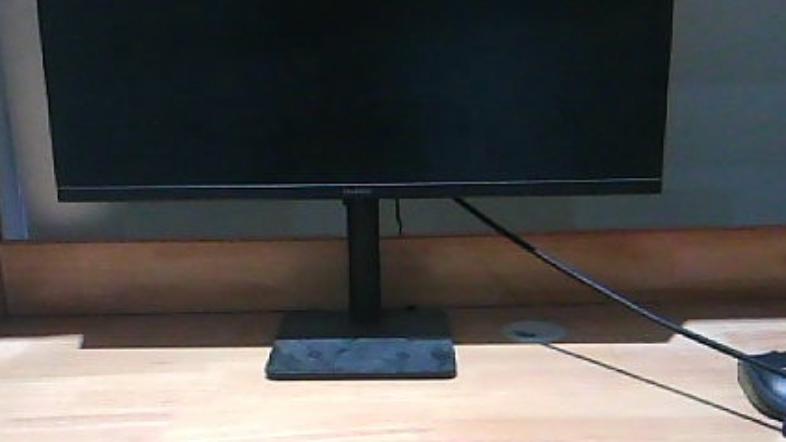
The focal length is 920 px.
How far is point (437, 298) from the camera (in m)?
1.00
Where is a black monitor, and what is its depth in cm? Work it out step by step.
Position in the image: (352, 51)
Edge pixels: (51, 140), (664, 140)
Apparent size = 664 - 51 = 613 px
Physical size ≈ 53.1 cm
Distance = focal length × physical size / apparent size = 920 × 53.1 / 613 = 79.7 cm
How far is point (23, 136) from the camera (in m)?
0.98
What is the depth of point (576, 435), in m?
0.71
